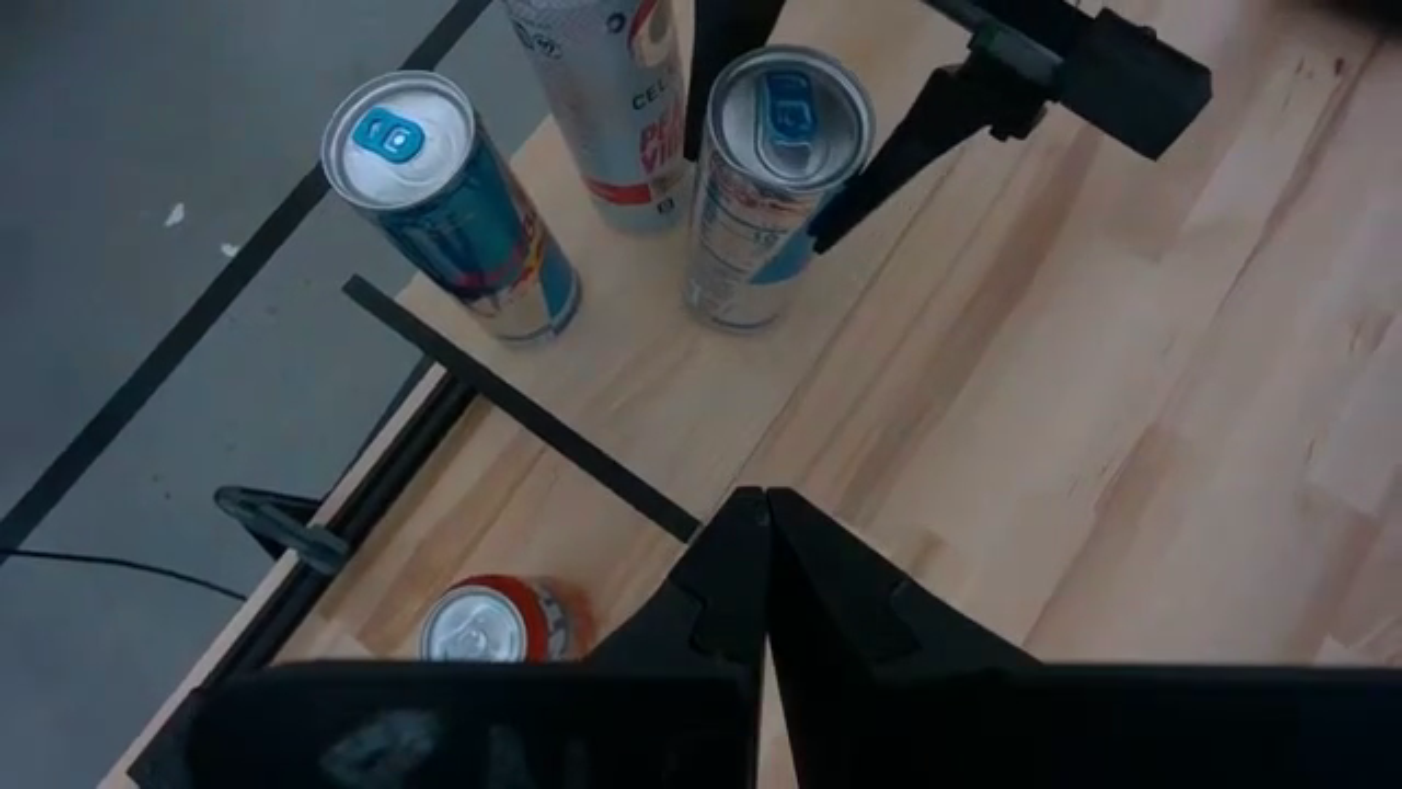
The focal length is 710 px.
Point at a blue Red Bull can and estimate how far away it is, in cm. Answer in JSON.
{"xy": [450, 209], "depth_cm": 23.1}
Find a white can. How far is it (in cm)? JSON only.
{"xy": [596, 110], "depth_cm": 26.8}
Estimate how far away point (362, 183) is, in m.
0.23
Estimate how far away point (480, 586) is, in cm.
34.8
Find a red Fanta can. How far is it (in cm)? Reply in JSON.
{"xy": [493, 625], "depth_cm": 33.9}
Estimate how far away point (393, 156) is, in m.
0.23
